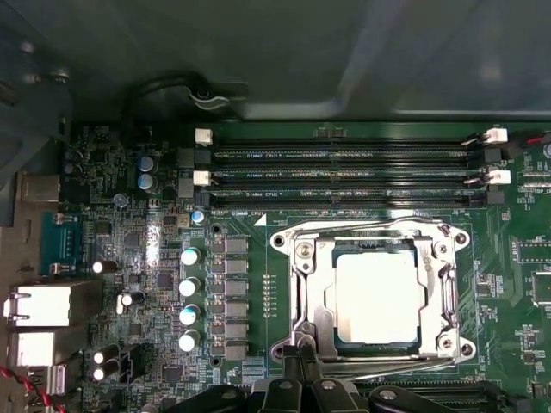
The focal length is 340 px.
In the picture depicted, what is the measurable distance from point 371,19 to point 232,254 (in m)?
0.12

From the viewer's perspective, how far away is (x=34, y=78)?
12.0cm

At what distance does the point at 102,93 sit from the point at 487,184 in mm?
185

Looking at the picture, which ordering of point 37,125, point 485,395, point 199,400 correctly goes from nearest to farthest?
point 199,400 → point 37,125 → point 485,395

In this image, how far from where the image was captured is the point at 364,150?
17.9cm

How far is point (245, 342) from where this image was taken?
16.7cm

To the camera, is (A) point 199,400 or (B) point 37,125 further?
(B) point 37,125

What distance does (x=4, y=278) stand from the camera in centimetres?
14.1

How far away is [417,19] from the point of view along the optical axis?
0.341 feet

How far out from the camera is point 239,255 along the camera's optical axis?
17.2 centimetres

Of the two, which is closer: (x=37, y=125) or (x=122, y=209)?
(x=37, y=125)

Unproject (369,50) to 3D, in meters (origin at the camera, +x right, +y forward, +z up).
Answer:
(0.034, 0.122, 0.058)

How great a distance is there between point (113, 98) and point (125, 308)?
0.334ft

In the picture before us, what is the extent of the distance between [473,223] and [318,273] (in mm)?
87

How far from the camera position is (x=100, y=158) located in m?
0.18

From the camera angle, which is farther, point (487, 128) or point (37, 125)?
point (487, 128)

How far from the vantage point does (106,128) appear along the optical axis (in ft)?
0.59

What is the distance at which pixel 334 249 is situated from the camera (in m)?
0.17

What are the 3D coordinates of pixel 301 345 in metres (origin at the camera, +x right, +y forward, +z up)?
(0.012, 0.163, -0.065)

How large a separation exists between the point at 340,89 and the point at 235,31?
0.196 ft

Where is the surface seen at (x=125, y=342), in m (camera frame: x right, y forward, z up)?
(-0.076, 0.170, -0.067)

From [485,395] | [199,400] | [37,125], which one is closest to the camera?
[199,400]

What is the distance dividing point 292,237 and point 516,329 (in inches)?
4.92
